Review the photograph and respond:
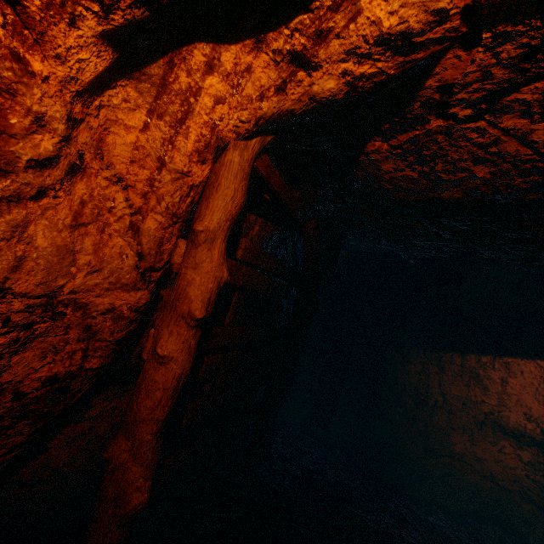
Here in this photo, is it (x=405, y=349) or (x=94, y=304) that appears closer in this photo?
(x=94, y=304)

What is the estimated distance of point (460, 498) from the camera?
16.9ft

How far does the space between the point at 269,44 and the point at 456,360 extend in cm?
609

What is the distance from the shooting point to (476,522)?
502 cm

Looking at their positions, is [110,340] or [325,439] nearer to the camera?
[110,340]

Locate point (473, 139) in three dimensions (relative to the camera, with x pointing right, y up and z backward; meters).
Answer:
(1.61, 1.05, -2.17)

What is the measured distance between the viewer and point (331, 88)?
5.90 feet

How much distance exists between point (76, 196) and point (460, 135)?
2.81 meters

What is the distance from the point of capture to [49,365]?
185cm

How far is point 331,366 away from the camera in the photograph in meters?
6.50

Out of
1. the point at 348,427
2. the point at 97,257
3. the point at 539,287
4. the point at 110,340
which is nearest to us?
the point at 97,257

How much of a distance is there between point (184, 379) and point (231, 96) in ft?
6.55

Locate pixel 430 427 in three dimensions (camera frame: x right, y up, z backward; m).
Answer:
(3.15, -3.10, -5.41)

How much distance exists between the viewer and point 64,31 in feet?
3.76

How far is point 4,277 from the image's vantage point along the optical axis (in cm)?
142

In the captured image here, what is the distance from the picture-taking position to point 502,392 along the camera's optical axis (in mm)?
5094

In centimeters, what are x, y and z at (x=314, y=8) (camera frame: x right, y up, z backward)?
(23, 142, -147)

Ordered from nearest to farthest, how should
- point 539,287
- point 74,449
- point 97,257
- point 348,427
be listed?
point 97,257 → point 74,449 → point 539,287 → point 348,427

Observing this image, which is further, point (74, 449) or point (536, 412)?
point (536, 412)

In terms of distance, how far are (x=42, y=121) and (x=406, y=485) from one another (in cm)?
710

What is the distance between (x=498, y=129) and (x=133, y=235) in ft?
9.15

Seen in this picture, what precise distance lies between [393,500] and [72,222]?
629 cm

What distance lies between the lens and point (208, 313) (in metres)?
2.07
